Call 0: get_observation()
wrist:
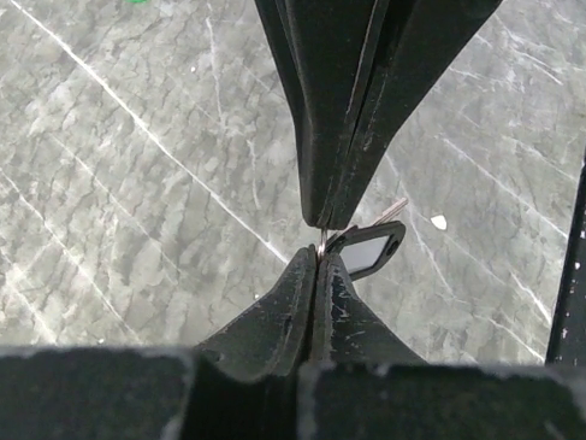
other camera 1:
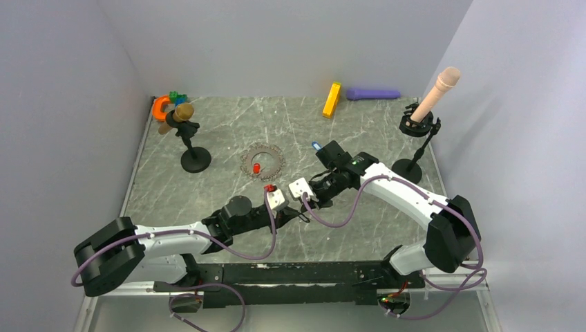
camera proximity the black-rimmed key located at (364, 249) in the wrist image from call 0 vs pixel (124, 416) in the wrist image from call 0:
Pixel (124, 416) in the wrist image from call 0.
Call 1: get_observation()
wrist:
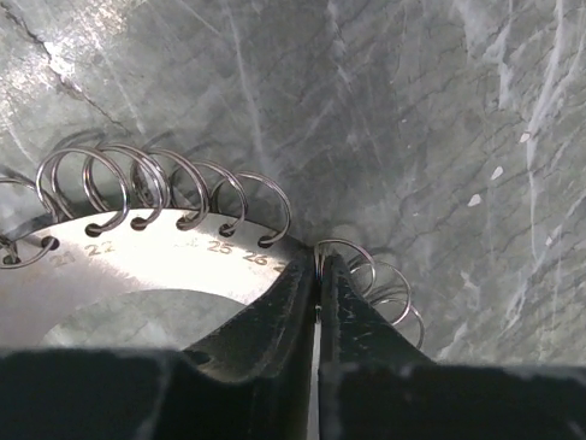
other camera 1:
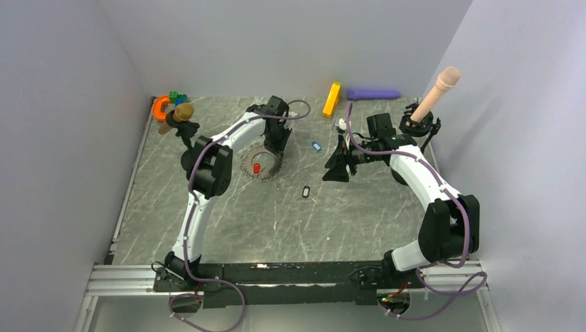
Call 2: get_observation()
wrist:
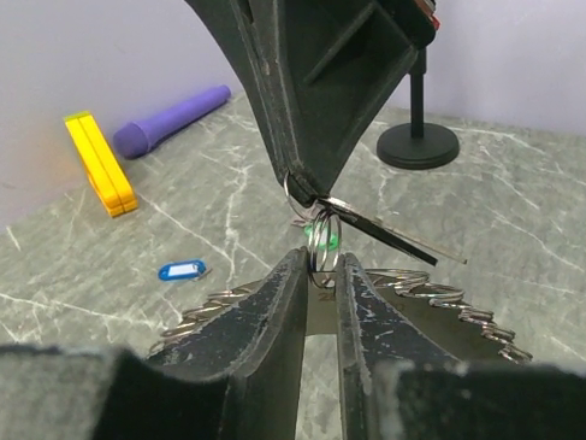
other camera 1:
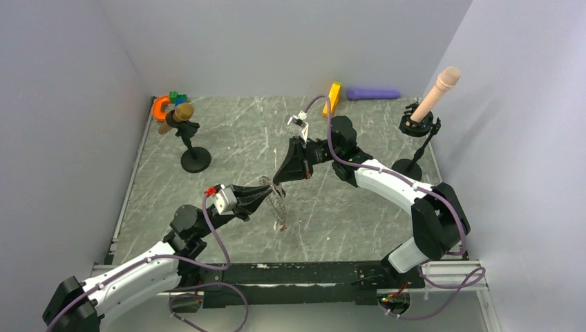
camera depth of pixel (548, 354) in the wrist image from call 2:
39.8 cm.
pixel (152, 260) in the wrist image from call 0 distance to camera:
27.6 cm.
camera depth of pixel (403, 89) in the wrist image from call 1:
13.7 cm.
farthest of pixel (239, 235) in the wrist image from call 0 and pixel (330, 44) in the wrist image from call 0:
Pixel (239, 235) in the wrist image from call 0.
